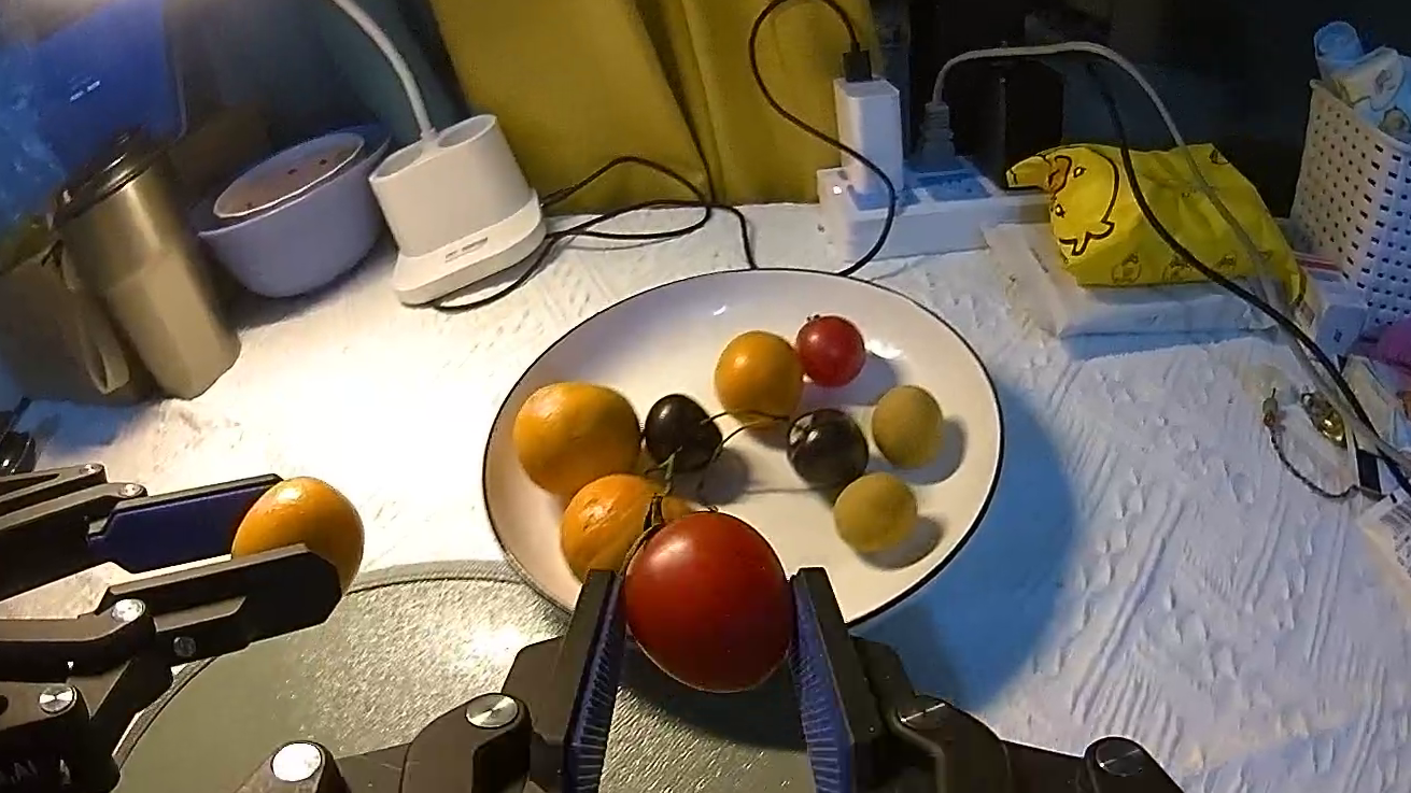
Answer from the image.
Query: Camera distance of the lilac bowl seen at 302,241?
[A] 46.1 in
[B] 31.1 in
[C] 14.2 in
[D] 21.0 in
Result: C
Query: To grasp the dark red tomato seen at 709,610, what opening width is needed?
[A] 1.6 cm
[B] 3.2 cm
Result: B
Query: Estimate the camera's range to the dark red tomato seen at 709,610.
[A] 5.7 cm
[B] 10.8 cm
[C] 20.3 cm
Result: B
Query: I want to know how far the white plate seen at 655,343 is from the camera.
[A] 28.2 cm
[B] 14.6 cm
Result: A
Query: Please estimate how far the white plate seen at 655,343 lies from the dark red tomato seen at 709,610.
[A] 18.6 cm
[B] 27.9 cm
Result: A
